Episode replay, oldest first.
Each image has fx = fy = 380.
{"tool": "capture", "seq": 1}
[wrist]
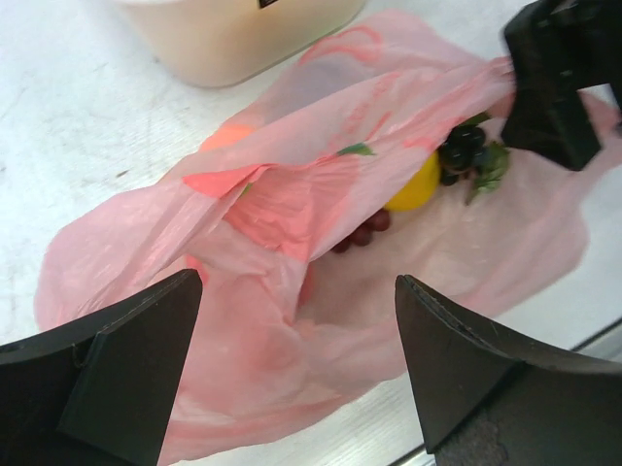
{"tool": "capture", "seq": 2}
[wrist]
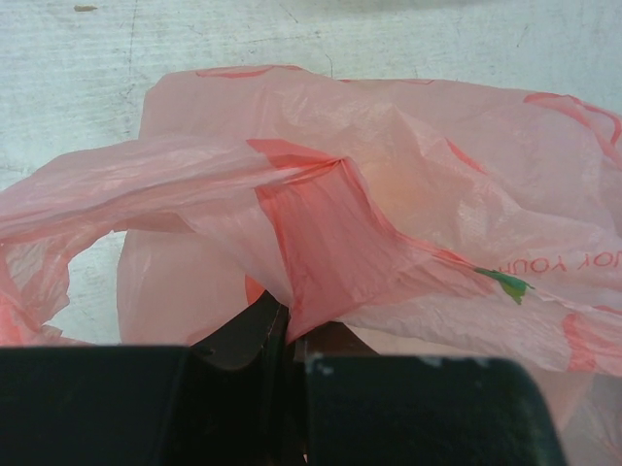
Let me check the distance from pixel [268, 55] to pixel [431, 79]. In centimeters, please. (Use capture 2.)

My estimate is 12.5 cm.

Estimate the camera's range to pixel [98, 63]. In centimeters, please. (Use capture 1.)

Depth: 39.4 cm.

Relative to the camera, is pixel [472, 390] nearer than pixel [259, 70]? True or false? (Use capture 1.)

true

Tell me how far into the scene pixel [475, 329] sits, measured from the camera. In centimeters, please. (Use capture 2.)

Pixel [475, 329] sits about 10.8 cm away.

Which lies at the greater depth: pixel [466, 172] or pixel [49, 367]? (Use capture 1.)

I'd go with pixel [466, 172].

